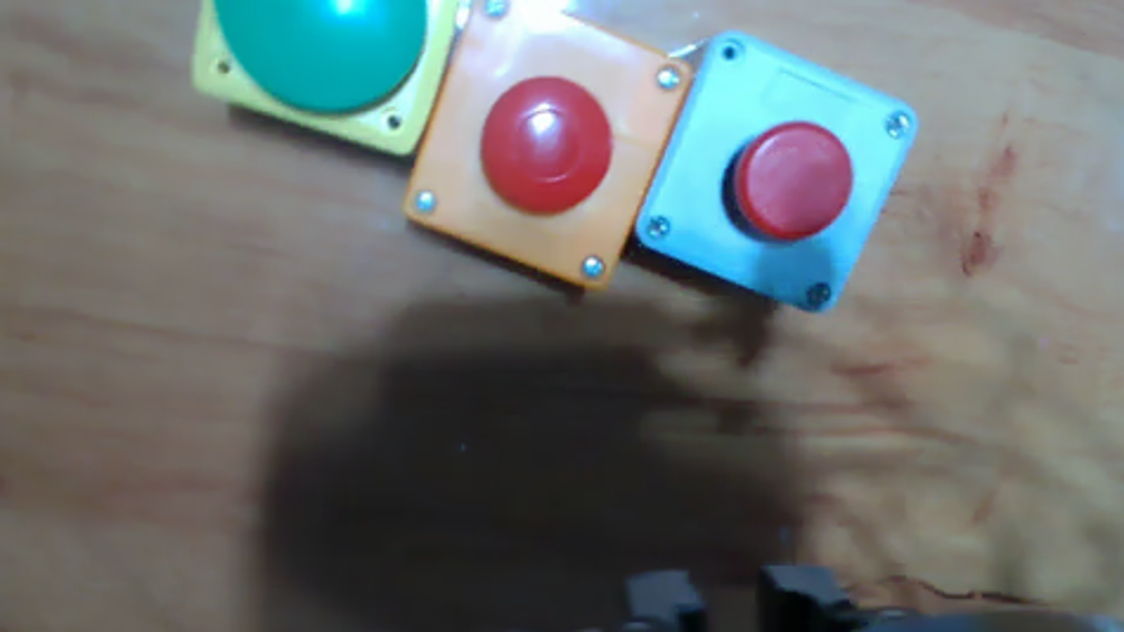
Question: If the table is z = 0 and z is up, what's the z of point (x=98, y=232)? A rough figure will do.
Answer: 0 cm

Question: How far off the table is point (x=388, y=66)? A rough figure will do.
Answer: 9 cm

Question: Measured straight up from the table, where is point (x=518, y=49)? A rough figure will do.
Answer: 6 cm

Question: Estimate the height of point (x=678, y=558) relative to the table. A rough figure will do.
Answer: 0 cm

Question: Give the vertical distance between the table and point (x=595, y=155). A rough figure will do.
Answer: 9 cm

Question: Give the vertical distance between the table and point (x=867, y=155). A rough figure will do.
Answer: 7 cm

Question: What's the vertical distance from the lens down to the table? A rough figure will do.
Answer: 41 cm

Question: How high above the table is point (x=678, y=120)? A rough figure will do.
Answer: 7 cm

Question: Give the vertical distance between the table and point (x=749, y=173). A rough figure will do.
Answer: 9 cm

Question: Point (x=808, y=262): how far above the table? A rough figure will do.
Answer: 7 cm

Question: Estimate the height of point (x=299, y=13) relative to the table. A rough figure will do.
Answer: 9 cm

